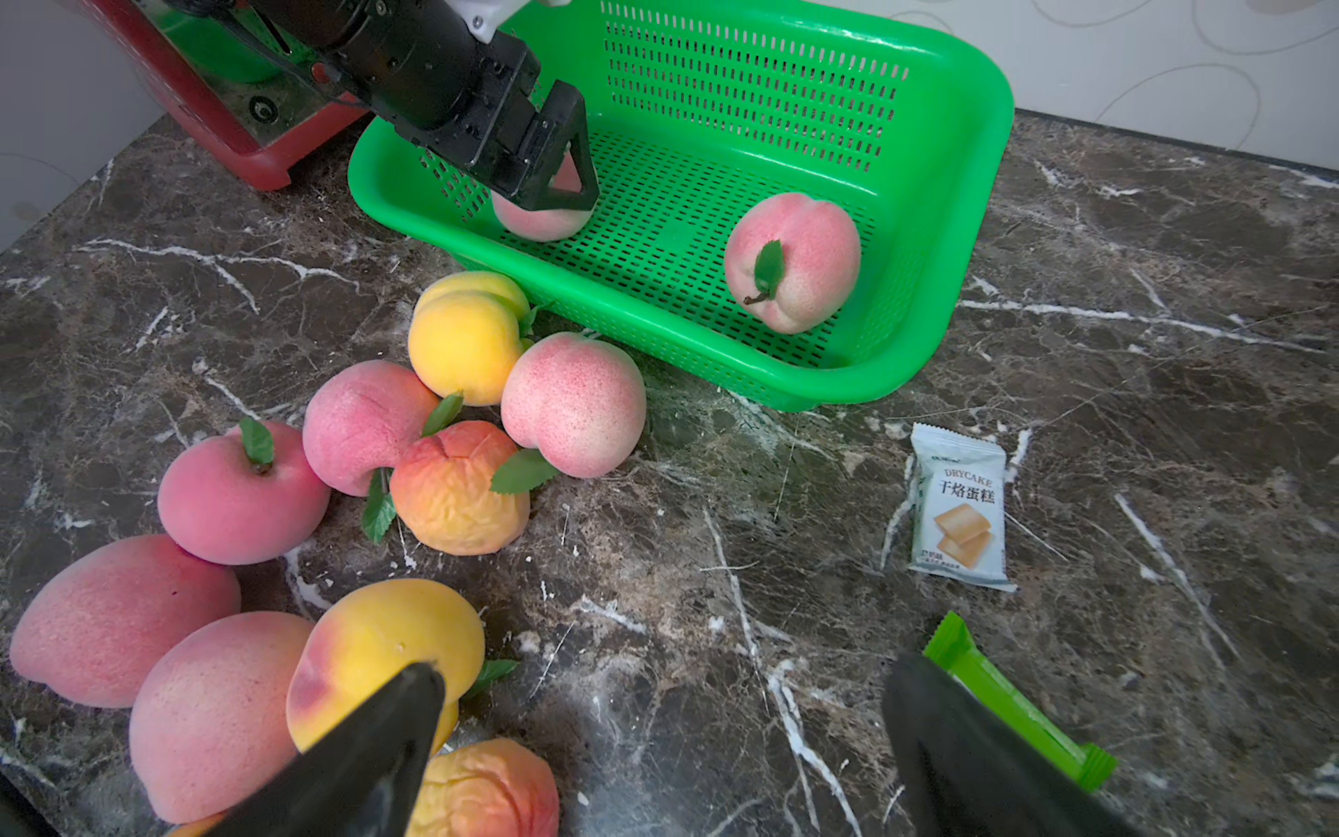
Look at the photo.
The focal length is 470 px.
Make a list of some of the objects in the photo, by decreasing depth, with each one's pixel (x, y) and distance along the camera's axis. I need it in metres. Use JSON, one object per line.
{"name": "green plastic basket", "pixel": [701, 112], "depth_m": 0.397}
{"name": "yellow peach", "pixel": [464, 336], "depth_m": 0.273}
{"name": "pink peach", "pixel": [821, 244], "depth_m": 0.264}
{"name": "white snack packet", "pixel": [959, 530], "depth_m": 0.261}
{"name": "pink peach", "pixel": [362, 420], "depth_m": 0.260}
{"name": "pink peach", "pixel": [212, 501], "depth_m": 0.247}
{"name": "pink peach", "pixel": [577, 400], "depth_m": 0.245}
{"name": "wrinkled orange peach", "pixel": [441, 490], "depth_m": 0.244}
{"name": "green snack packet", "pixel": [952, 647], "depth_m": 0.243}
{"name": "yellow peach", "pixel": [378, 630], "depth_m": 0.210}
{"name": "pink peach", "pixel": [208, 729], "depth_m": 0.203}
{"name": "wrinkled orange peach", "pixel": [496, 787], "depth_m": 0.198}

